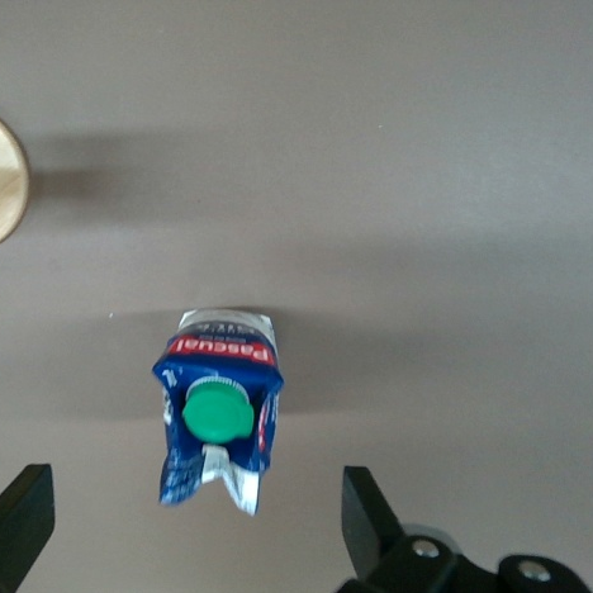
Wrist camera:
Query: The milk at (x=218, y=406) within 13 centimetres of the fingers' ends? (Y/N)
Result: Y
